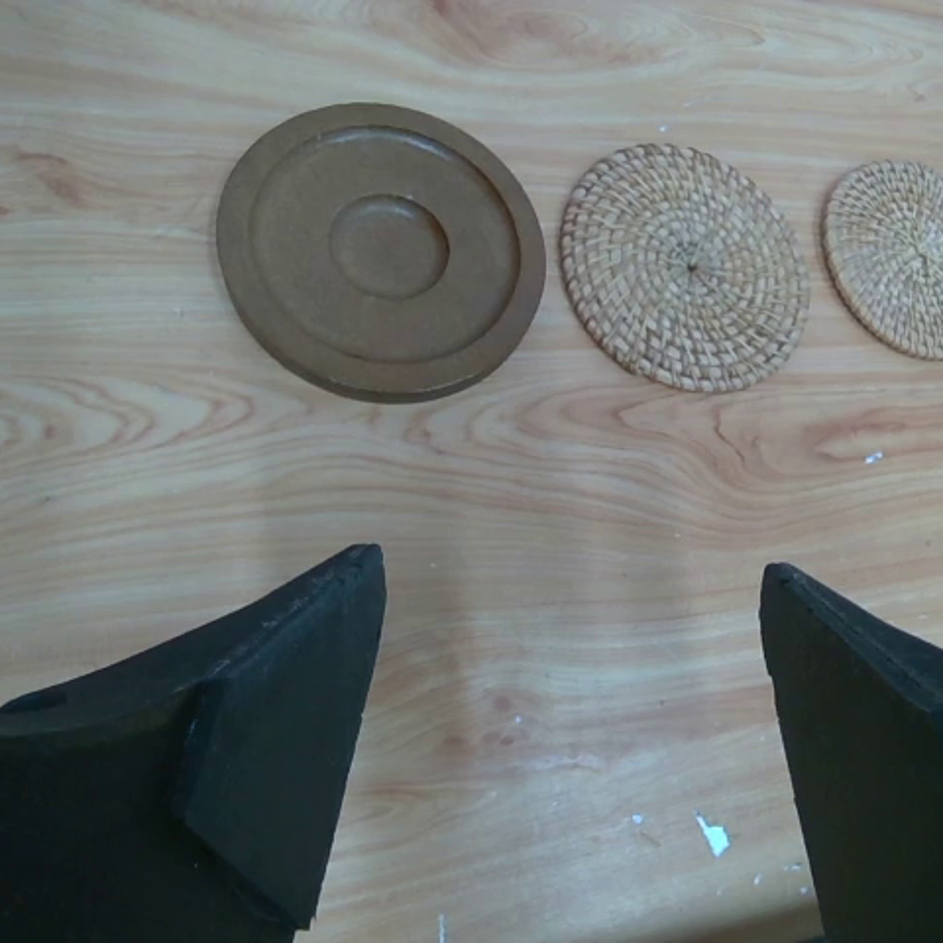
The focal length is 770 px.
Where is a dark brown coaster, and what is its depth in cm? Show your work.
Pixel: (380, 244)
Edges: (219, 252), (543, 252)
Size in the image = 543 - 219 = 324 px
Actual size: about 10.9 cm
Depth = focal length * actual size / size in the image = 770 * 10.9 / 324 = 25.9 cm
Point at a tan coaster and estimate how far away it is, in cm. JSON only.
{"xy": [682, 264], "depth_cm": 30.1}
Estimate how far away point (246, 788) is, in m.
0.089
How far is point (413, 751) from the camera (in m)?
0.234
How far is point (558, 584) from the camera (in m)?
0.260
